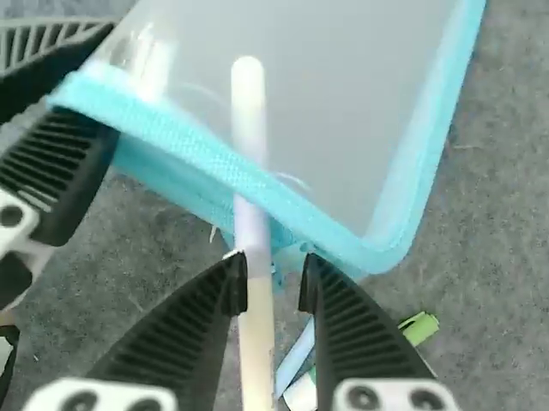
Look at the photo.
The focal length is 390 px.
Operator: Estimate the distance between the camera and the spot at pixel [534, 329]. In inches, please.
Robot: 10
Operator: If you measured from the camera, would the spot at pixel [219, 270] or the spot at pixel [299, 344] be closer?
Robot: spot at pixel [219, 270]
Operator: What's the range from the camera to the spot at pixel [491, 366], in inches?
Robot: 10
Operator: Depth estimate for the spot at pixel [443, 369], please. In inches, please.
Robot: 10
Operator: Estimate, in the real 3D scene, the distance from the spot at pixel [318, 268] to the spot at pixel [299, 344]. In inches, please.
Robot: 5
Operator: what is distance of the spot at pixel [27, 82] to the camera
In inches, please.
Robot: 5
